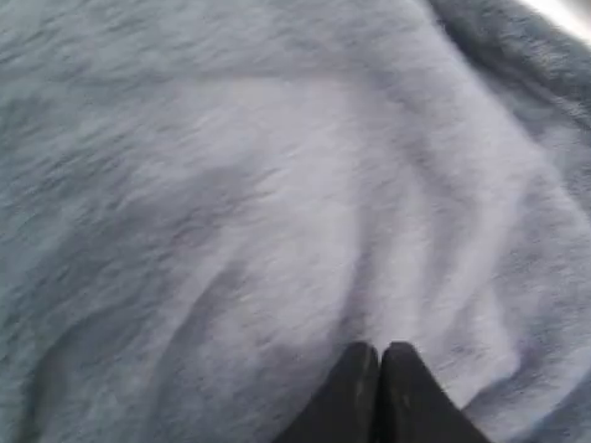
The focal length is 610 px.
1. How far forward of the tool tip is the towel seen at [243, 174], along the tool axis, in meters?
Approx. 0.029 meters.
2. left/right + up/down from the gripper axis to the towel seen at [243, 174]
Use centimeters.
Left: 2.9 centimeters and up: 4.2 centimeters.
